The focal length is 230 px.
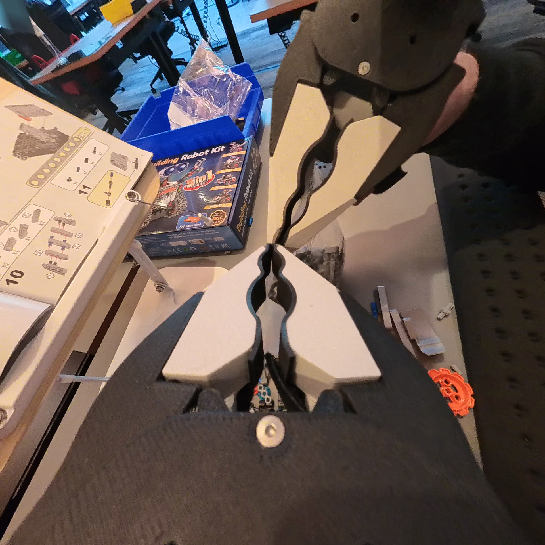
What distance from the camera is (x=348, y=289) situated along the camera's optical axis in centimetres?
30.2

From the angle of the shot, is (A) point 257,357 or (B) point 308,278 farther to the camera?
(B) point 308,278

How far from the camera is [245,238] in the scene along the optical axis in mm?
384

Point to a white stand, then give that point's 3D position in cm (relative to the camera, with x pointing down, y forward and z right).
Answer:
(188, 283), at (1.8, 38.1, -13.9)

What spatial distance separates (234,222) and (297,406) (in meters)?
0.259

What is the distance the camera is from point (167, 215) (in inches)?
15.44

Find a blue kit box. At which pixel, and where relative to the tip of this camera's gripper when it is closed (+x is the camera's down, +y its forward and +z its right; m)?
[206, 200], offset (-0.103, 0.228, -0.110)

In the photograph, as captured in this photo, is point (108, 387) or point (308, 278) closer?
point (108, 387)

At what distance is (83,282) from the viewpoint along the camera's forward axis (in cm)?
18.3

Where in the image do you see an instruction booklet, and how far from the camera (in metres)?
(59, 206), 0.203 metres

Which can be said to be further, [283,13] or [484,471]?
[283,13]

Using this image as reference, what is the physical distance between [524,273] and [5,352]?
442 mm

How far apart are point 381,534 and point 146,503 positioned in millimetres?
40

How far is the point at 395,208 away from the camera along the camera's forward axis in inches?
13.40

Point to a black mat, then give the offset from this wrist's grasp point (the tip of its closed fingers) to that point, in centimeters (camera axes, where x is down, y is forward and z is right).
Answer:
(501, 295), offset (3.8, 8.1, 23.3)

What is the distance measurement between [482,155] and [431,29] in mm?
160

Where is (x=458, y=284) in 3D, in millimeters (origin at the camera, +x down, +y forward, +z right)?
(14, 257, 210)

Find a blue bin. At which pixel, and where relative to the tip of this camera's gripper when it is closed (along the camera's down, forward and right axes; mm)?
[188, 132], offset (-261, 302, -166)

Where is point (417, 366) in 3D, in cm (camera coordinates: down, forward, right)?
(2.7, 6.6, 4.2)

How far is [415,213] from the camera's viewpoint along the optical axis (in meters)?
0.328

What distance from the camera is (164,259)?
43.1 cm

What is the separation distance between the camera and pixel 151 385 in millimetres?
62
